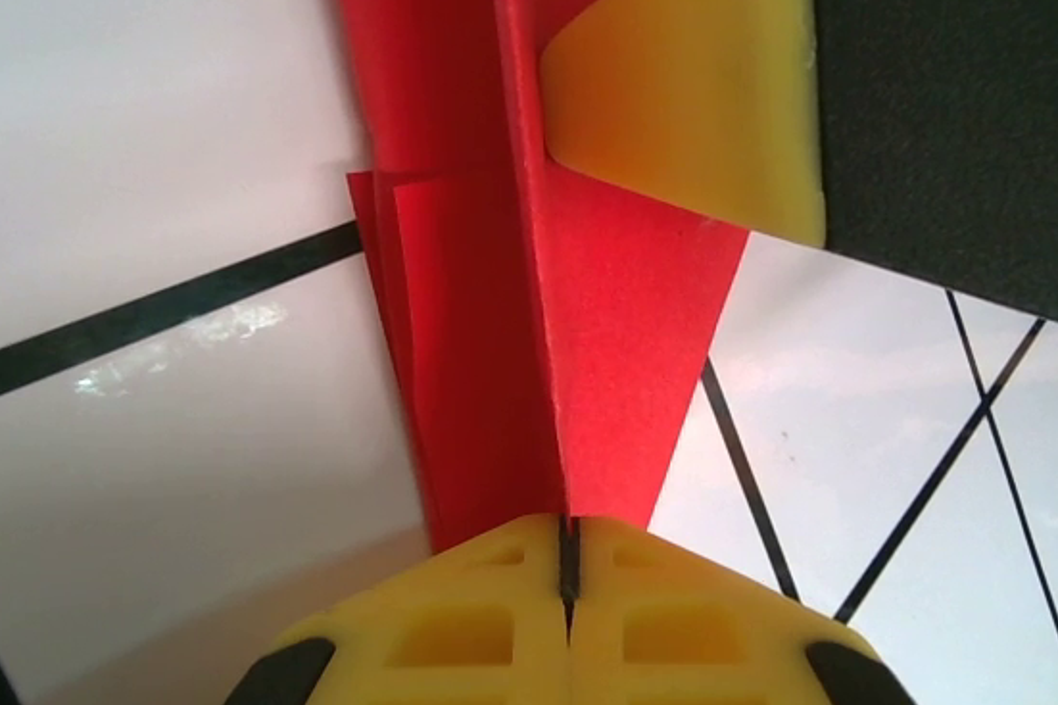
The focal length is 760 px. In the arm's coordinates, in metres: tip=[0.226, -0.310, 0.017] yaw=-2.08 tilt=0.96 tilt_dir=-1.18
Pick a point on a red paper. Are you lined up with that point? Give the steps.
Red paper: at (552, 298)
Where the gripper would land if lowered straight down: (522, 549)
Error right in the image ≈ 0.000 m
Error up in the image ≈ 0.033 m
Image right, in the arm's axes = (cos(yaw), sin(yaw)) = (cos(-2.08), sin(-2.08)) = (-0.487, -0.873)
Image up, in the arm's axes = (-sin(yaw), cos(yaw)) = (0.873, -0.487)
Move = error right × image right + error up × image up = 0.000 × (-0.487, -0.873) + 0.033 × (0.873, -0.487) = (0.029, -0.016) m
Goal = tip + move = (0.226, -0.310) + (0.029, -0.016) = (0.255, -0.326) m
Length of the move = √(0.029² + (-0.016)²) = 0.033 m
Lined up (within 0.02 m)? 0.033 ≥ 0.02, so no
